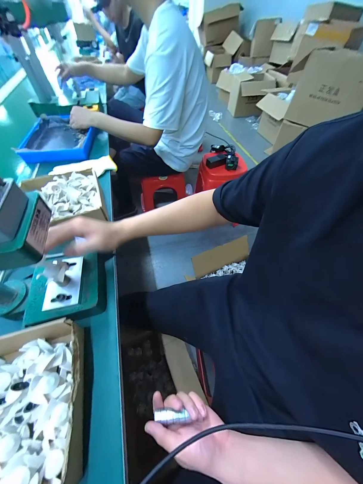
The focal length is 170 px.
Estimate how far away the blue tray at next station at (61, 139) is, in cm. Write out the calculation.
Endpoints: (16, 149), (92, 148)
Actual size ≈ 31.7 cm
Size in the image = √((92 − 16)² + (149 − 148)²) = 76 px
Distance from the camera = focal length × actual size / size in the image = 170 × 31.7 / 76 = 70.9 cm
